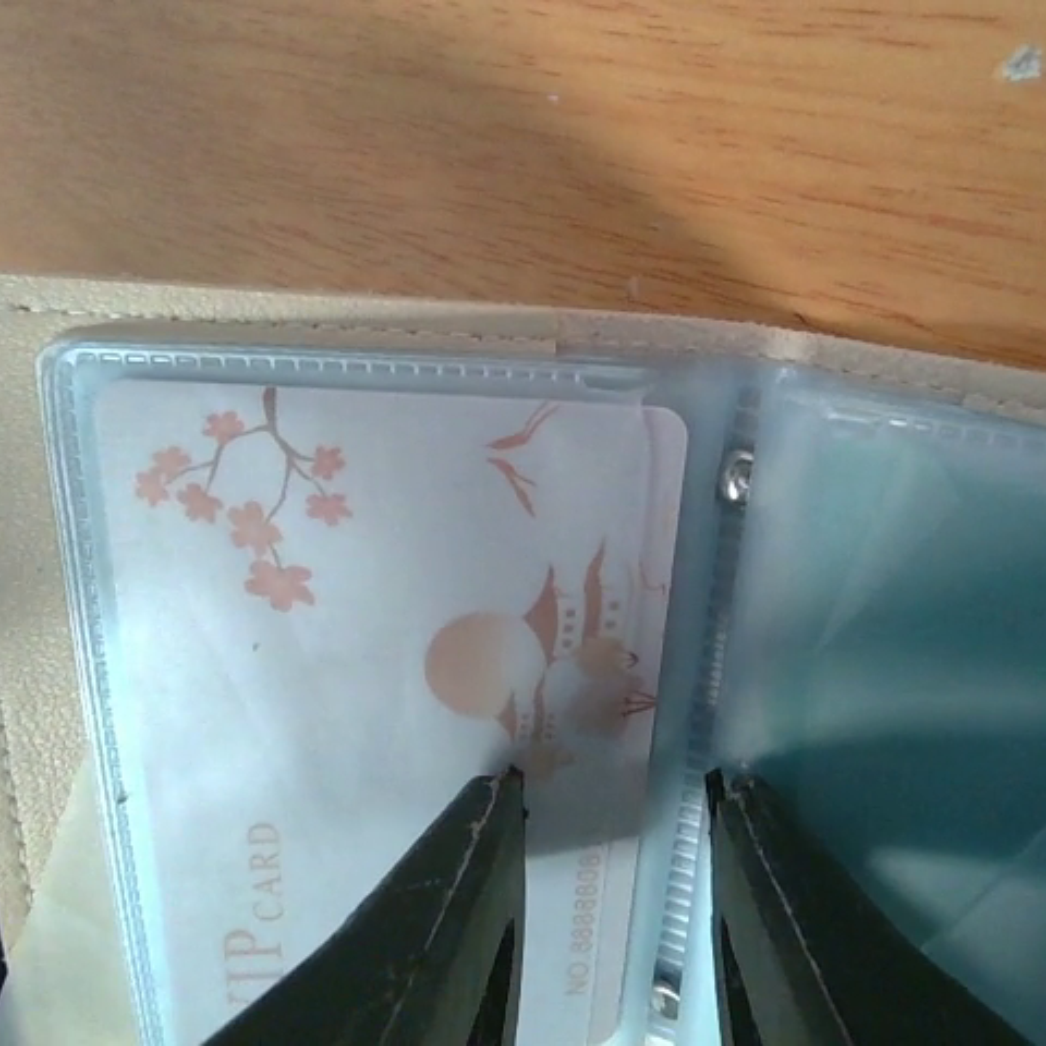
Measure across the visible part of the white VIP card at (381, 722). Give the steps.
True span ~ 5.6 cm
Edges: (110, 709), (650, 736)
Span in pixels = sqrt((650 - 110)**2 + (736 - 709)**2) = 541 px
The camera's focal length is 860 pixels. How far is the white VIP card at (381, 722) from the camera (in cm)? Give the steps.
Distance = focal length * true span / span in pixels = 860 * 5.6 / 541 = 8.9 cm
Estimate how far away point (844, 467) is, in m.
0.077
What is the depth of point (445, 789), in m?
0.092
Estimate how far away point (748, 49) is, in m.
0.084
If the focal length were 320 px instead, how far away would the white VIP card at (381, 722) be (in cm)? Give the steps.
Distance = focal length * true span / span in pixels = 320 * 5.6 / 541 = 3.3 cm
